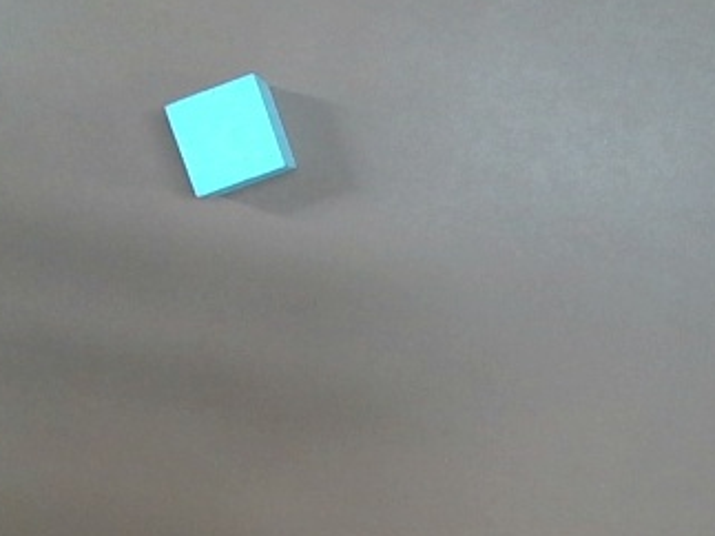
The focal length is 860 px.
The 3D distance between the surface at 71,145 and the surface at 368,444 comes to 29.4 cm.
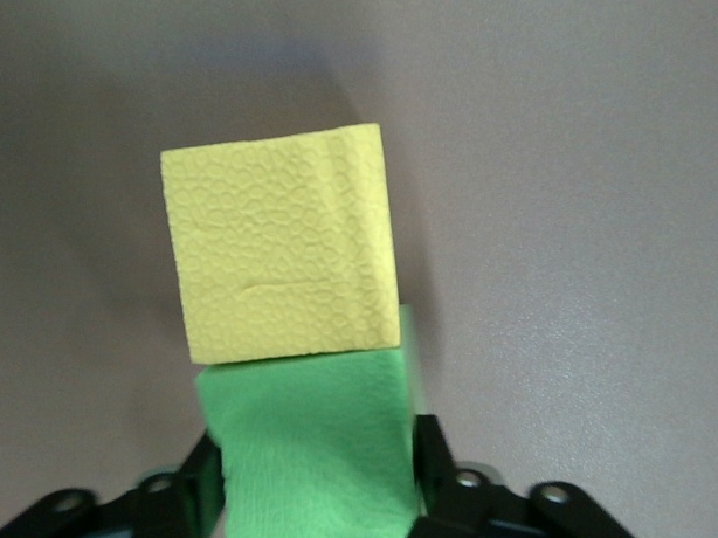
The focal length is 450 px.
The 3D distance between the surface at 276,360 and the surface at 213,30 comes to 13.2 cm.
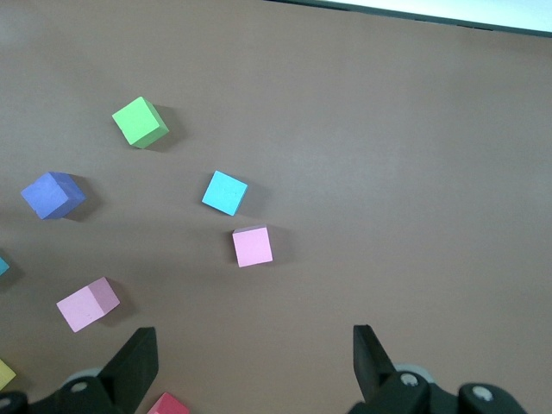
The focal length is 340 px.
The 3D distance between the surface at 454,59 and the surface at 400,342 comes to 55.4 cm.
